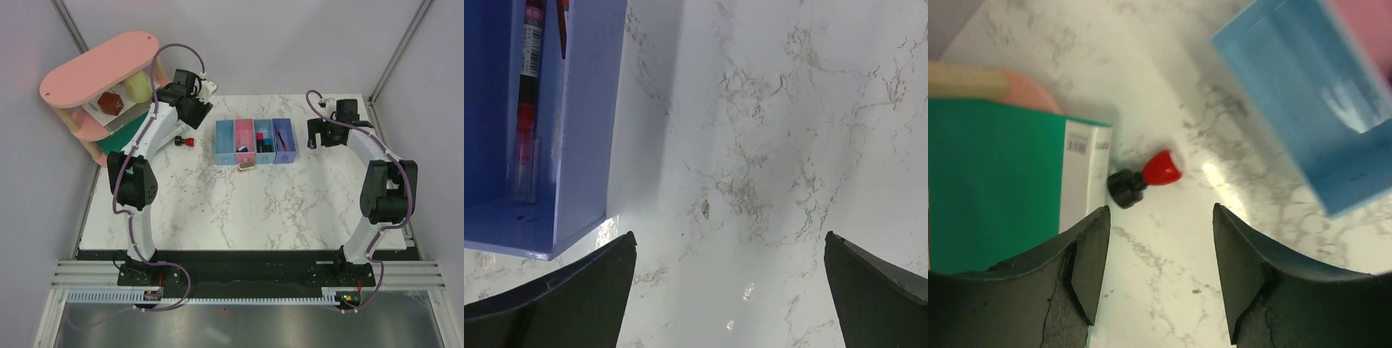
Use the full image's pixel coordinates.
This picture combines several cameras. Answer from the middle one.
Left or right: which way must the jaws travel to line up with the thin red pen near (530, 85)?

left

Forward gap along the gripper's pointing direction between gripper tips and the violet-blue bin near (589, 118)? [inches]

around 2.7 inches

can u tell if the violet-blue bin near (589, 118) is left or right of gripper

left

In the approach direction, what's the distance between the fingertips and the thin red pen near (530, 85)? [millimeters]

around 111 millimeters

